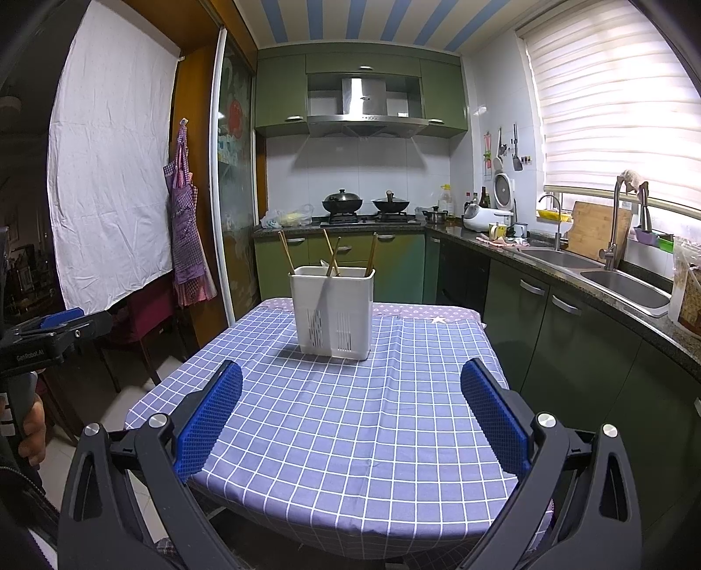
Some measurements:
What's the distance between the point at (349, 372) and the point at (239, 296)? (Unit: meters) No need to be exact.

1.38 metres.

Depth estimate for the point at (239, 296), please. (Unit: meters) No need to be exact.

1.64 metres.

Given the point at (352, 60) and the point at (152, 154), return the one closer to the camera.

The point at (152, 154).

